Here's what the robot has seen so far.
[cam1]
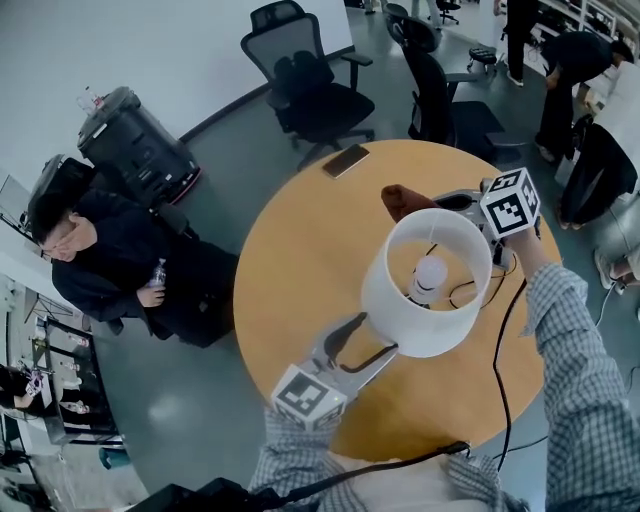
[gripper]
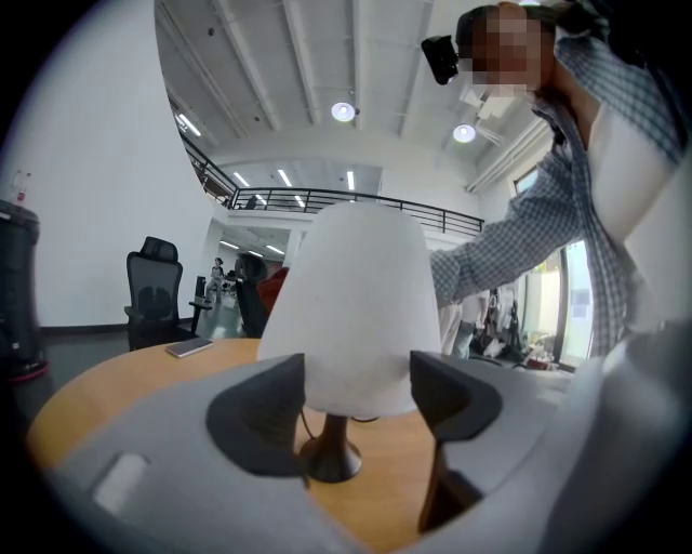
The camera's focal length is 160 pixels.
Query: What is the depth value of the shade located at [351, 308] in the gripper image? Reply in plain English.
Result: The camera is separated from the shade located at [351, 308] in the gripper image by 10.5cm.
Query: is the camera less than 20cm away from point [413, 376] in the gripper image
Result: Yes.
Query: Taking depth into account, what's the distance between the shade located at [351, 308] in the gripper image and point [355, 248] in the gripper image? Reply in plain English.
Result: The shade located at [351, 308] in the gripper image and point [355, 248] in the gripper image are 4.3cm apart.
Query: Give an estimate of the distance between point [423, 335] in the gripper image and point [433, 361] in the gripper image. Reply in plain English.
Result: Between point [423, 335] in the gripper image and point [433, 361] in the gripper image, the distance is 4.0cm.
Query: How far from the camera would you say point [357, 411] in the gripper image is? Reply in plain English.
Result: Point [357, 411] in the gripper image appears at a camera distance of 9.0cm.
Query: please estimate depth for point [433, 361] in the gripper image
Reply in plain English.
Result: The estimated depth of point [433, 361] in the gripper image from the camera is 6.9cm.
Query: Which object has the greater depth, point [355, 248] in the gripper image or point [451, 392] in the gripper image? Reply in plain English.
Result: When point [355, 248] in the gripper image and point [451, 392] in the gripper image are compared by camera distance, the farther is point [355, 248] in the gripper image.
